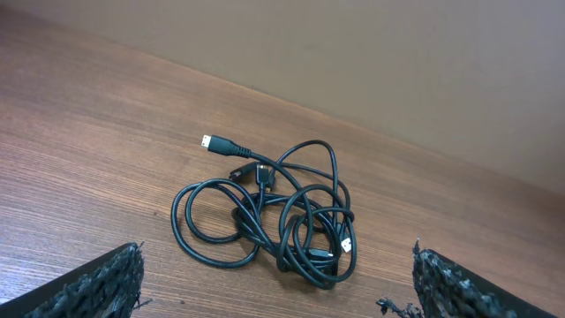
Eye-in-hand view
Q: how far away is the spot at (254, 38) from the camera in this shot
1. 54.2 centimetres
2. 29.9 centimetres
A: 1
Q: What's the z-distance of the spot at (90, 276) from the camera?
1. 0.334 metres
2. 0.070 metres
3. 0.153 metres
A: 2
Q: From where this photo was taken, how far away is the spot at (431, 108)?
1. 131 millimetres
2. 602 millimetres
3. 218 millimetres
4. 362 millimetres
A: 2
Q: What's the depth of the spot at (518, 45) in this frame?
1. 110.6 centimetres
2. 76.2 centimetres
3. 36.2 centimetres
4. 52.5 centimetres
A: 4
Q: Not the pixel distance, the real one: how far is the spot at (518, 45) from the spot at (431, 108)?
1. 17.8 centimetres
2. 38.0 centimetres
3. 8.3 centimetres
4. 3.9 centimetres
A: 1
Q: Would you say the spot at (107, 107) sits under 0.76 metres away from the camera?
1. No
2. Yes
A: 2
